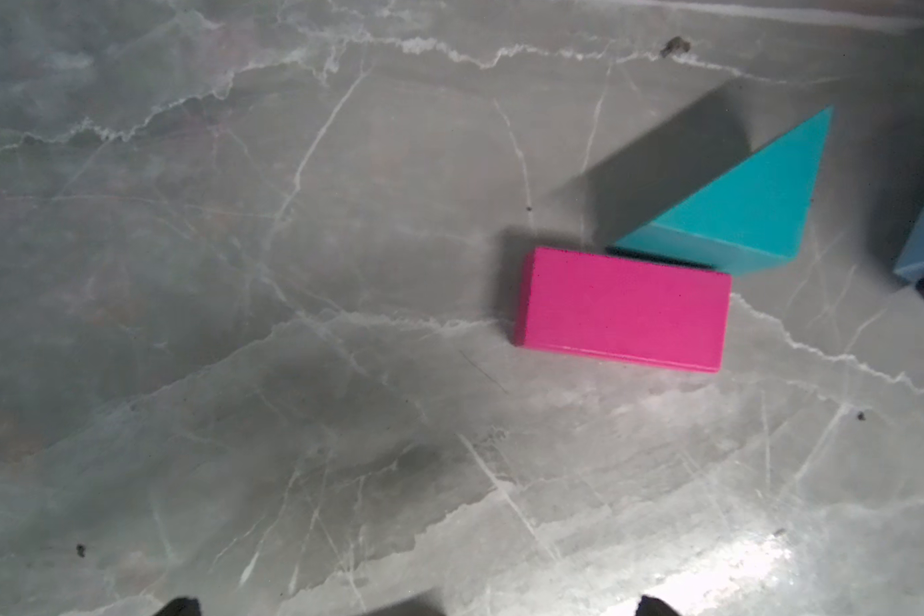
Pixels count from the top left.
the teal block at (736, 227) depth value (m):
0.12
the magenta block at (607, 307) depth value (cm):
14
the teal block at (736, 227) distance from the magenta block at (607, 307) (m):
0.04
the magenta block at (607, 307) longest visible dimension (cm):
6
